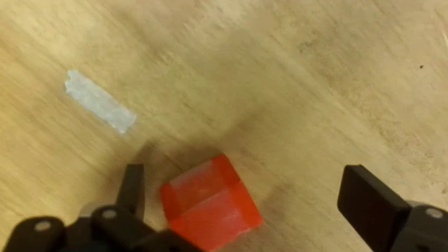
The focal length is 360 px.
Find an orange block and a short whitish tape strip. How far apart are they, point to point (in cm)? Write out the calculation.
Orange block: pixel (210, 212), depth ≈ 16.2 cm
Short whitish tape strip: pixel (83, 89), depth ≈ 18.7 cm
Offset across the image ≈ 8.7 cm
Depth offset = 18.7 − 16.2 = 2.5 cm
Distance = √(offset across the image² + depth offset²) = √(8.7² + 2.5²) = 9.1 cm
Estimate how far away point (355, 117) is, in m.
0.191
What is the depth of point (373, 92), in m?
0.188
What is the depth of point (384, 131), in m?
0.192
